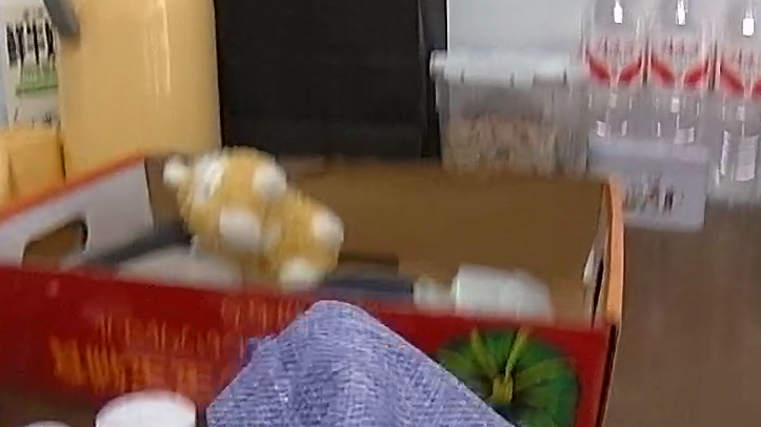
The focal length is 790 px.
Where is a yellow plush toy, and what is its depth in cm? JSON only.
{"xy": [243, 211], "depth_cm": 38.9}
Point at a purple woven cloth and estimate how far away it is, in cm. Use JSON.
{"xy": [337, 391], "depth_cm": 16.3}
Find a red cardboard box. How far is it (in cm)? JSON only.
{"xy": [16, 316], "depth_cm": 33.8}
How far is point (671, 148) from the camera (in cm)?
60.6
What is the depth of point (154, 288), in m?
0.305
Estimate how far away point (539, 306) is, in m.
0.320
